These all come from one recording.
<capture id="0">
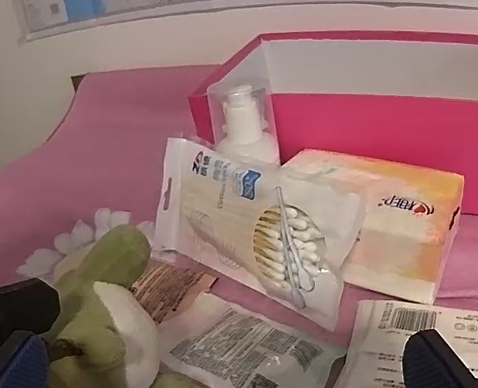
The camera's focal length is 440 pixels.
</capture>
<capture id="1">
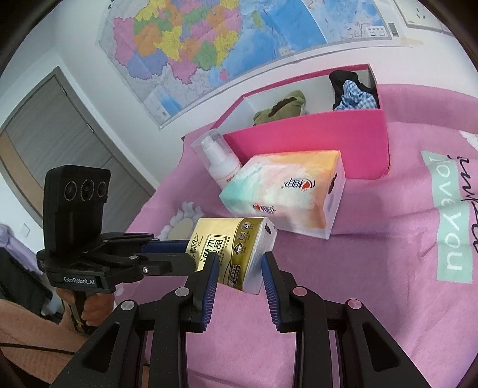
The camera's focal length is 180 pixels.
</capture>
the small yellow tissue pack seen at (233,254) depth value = 11.6 centimetres
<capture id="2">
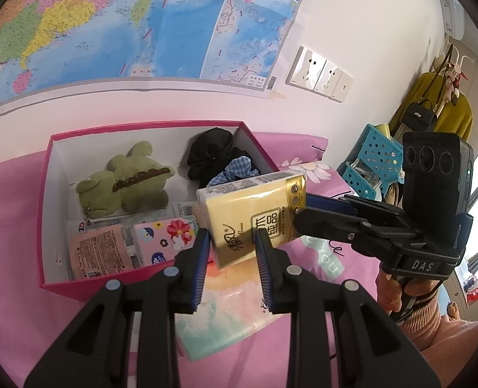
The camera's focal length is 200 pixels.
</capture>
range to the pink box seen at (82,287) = 10.0 centimetres
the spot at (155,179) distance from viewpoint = 20.4 centimetres
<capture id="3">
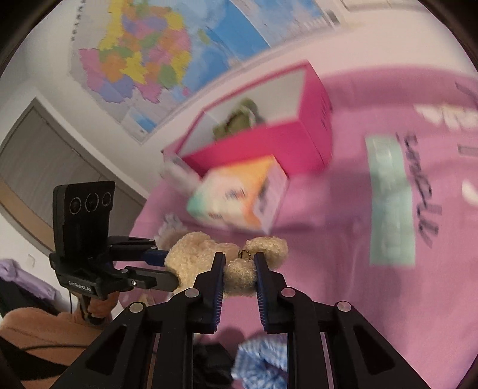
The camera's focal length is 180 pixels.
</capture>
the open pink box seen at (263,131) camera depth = 19.2 centimetres
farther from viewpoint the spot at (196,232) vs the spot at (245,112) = the spot at (245,112)
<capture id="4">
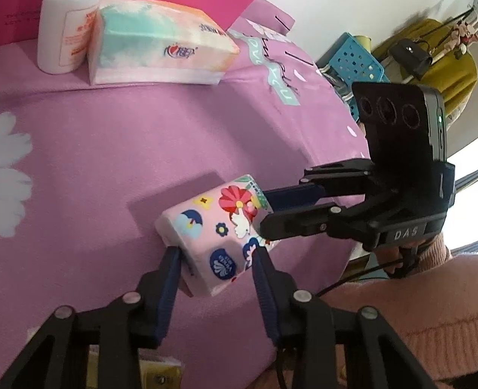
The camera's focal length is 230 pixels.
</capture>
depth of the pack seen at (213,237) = 12.8 centimetres
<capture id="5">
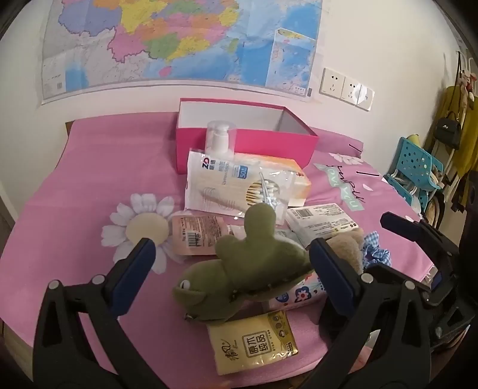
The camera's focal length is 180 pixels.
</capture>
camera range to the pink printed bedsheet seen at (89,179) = 29.2 centimetres
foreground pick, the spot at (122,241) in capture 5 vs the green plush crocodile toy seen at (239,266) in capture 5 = the green plush crocodile toy seen at (239,266) in capture 5
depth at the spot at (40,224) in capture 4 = 9.3 centimetres
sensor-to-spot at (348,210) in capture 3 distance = 16.5 centimetres
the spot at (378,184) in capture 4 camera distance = 15.4 centimetres
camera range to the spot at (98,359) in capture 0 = 13.4 centimetres
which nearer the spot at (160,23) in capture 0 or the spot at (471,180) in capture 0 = the spot at (471,180) in capture 0
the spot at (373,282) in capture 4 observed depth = 20.1 centimetres
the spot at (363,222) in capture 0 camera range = 22.0 centimetres
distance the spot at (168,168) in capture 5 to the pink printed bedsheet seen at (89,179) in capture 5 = 17.4 centimetres
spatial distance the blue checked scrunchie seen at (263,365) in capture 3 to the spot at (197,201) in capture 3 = 21.9 centimetres
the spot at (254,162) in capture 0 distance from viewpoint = 25.2 centimetres
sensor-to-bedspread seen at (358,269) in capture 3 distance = 13.0 centimetres
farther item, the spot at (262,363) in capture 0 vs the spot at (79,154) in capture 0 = the spot at (79,154) in capture 0
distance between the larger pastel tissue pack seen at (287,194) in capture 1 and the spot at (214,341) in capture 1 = 16.1 centimetres
